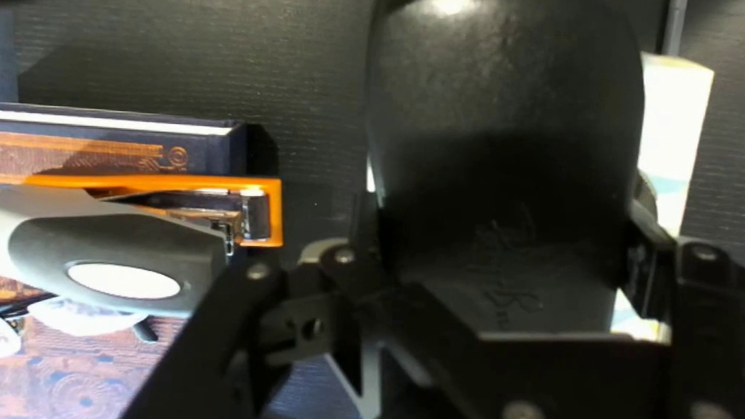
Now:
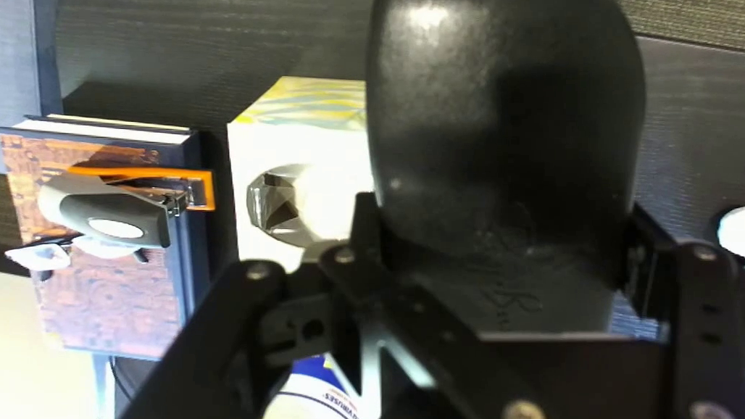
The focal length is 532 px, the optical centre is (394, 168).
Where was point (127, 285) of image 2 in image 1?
[118, 380]
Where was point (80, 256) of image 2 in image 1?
[38, 334]
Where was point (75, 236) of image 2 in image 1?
[33, 301]
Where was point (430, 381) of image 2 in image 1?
on the gripper
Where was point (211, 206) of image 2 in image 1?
[277, 240]
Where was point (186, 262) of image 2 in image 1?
hidden
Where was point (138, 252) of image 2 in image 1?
[142, 324]
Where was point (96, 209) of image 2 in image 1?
[84, 244]
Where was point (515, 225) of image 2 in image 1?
moved
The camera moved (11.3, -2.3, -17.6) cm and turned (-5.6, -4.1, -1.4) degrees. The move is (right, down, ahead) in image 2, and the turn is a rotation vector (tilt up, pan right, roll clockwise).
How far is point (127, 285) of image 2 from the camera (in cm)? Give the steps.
Match in image 1: (118, 380)
Lens distortion: small
Without the rotation = (118, 380) rotated by (5.6, 4.1, 1.4) degrees = (168, 310)
Parallax in x = 168 − 127 = 41 px
Pixels from centre = 168 − 394 = -226 px
Depth = (focal length × move right − pixels from centre × move ahead) / parallax = (532 × 11.3 − (-226) × (-17.6)) / 41 = (6011.6 − 3977.6) / 41 = 2034 / 41 = 49.6 cm
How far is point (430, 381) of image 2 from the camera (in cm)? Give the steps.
Match in image 1: it moves with the camera, so can't triangulate
Estimated depth ≈ 7.8 cm
